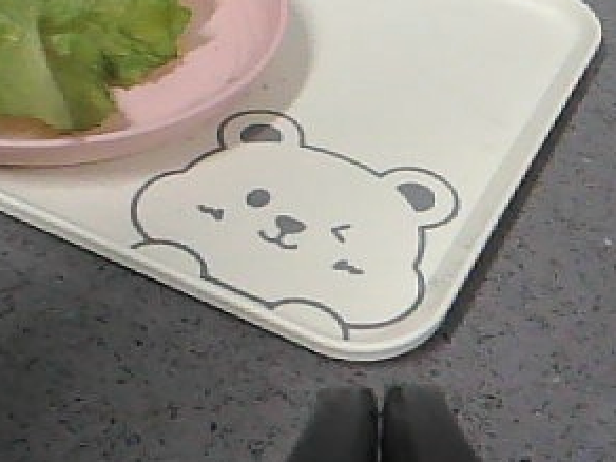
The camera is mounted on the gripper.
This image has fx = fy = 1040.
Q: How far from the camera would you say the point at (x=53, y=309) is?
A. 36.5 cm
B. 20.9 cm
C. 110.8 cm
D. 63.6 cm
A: A.
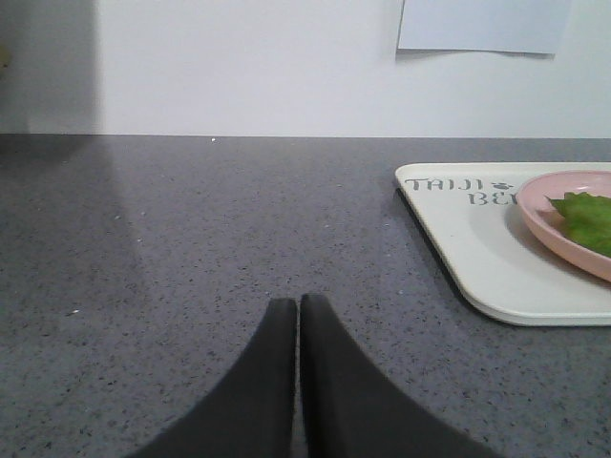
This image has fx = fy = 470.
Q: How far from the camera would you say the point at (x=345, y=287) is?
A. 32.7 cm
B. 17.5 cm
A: A.
